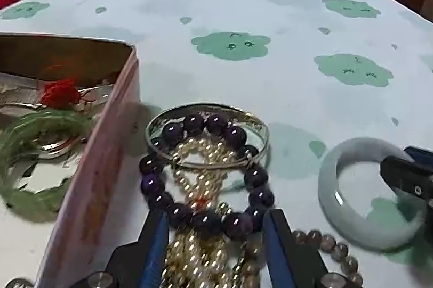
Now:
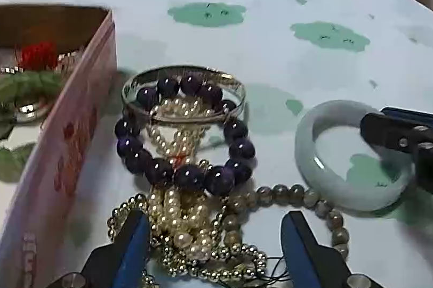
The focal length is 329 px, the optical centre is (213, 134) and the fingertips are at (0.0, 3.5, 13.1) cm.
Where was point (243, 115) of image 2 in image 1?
[265, 160]
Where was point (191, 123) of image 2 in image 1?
[214, 169]
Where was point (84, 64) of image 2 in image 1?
[110, 106]
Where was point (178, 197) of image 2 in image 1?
[198, 243]
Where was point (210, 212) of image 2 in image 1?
[230, 257]
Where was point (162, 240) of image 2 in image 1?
out of view
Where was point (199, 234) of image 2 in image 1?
[220, 279]
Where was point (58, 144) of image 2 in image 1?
[86, 192]
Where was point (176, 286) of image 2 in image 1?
out of view
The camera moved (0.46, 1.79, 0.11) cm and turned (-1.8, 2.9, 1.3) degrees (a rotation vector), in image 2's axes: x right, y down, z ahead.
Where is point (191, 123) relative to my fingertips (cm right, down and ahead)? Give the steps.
Match in image 1: (214, 169)
Lens distortion: small
Corrected for the turn = (214, 169) rotated by (1.8, -2.9, -1.3) degrees = (198, 159)
Shift in y = 159 - 123 = 36 px
Pixels from centre = 159 - 134 = 25 px
Depth = (focal length * move down - pixels from centre * move ahead) / shift = (329 * 1.79 - 25 * 0.11) / 36 = (588.91 - 2.75) / 36 = 586.16 / 36 = 16.3 cm
Right of the camera = (x - centre x) * depth / focal length = (191 - 213) * 16.3 / 329 = -1.1 cm
Down from the camera = (y - centre y) * depth / focal length = (123 - 134) * 16.3 / 329 = -0.5 cm
From the fingertips = (right, down, depth) - fingertips = (-1.1, -0.5, 16.3) - (0.0, 3.5, 13.1) = (-1.1, -4.0, 3.2) cm
Between the fingers? no
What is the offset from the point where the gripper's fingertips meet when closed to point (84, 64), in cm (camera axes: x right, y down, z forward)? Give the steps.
Match in image 1: (110, 106)
Lens distortion: too large to triangulate
Depth by eye ~ 14.3 cm
Right of the camera ~ -6.0 cm
Down from the camera ~ -3.3 cm
From the fingertips = (right, down, depth) - fingertips = (-6.0, -3.3, 14.3) - (0.0, 3.5, 13.1) = (-6.0, -6.8, 1.2) cm
Between the fingers? no
